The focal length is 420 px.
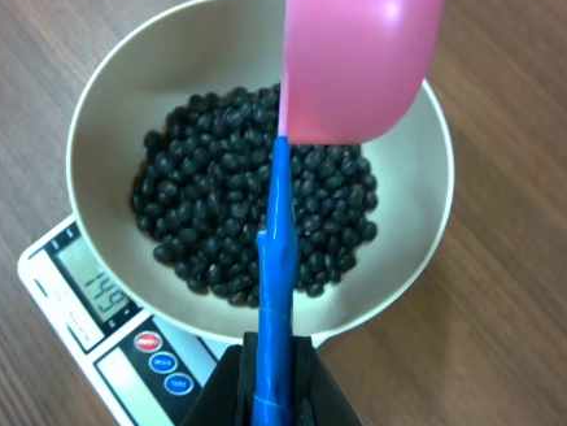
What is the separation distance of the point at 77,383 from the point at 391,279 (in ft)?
0.62

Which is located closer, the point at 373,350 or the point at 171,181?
the point at 171,181

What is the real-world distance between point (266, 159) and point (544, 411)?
228 millimetres

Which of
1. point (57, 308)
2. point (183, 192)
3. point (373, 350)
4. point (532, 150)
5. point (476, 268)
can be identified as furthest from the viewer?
point (532, 150)

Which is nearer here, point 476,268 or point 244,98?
point 244,98

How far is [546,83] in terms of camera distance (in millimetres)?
333

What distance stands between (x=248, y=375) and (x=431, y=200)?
146mm

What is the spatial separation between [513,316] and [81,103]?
28.0cm

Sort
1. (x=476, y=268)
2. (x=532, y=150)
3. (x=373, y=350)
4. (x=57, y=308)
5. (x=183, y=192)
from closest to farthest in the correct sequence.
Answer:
(x=183, y=192), (x=57, y=308), (x=373, y=350), (x=476, y=268), (x=532, y=150)

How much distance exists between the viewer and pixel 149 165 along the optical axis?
225 millimetres

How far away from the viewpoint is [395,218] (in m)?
0.22

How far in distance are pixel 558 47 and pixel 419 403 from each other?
0.992 ft

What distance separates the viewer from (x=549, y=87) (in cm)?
33.2

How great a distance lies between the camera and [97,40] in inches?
12.23

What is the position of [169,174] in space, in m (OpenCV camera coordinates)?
(-0.060, -0.020, 0.219)

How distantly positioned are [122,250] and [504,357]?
23.7 centimetres

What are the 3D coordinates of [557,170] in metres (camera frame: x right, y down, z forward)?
(0.201, -0.031, 0.310)

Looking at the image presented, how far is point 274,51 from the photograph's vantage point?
0.23 meters

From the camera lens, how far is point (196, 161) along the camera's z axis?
8.59 inches

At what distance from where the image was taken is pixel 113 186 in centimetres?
20.2

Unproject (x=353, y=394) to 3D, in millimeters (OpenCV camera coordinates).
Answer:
(42, 108, 252)

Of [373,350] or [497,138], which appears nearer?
[373,350]

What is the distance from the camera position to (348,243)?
0.23m
